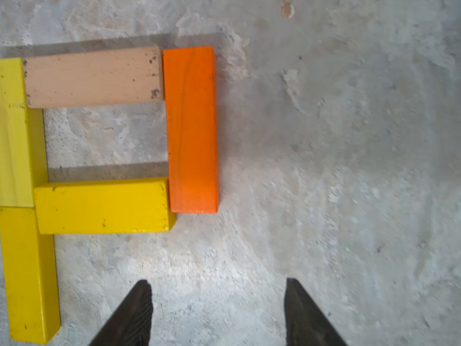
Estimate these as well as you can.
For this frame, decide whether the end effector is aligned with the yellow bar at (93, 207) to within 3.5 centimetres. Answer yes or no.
no
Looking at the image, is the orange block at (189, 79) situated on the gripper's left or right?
left
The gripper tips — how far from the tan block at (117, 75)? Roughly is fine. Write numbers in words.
twelve centimetres
